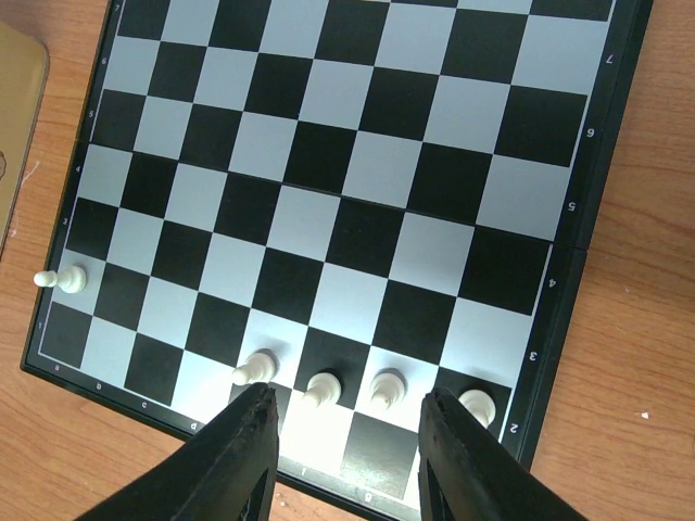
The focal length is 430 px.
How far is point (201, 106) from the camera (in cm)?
22.8
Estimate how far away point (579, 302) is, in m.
0.19
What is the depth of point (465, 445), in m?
0.07
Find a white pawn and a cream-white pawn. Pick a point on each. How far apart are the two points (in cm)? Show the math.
White pawn: pixel (71, 279), depth ≈ 23.6 cm
Cream-white pawn: pixel (476, 401), depth ≈ 17.7 cm
Offset in the image plane ≈ 21.4 cm
Depth offset = 23.6 - 17.7 = 5.9 cm
Total distance = √(offset in the image plane² + depth offset²) = √(21.4² + 5.9²) = 22.2 cm
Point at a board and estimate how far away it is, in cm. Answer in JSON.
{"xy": [351, 189], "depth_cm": 20.3}
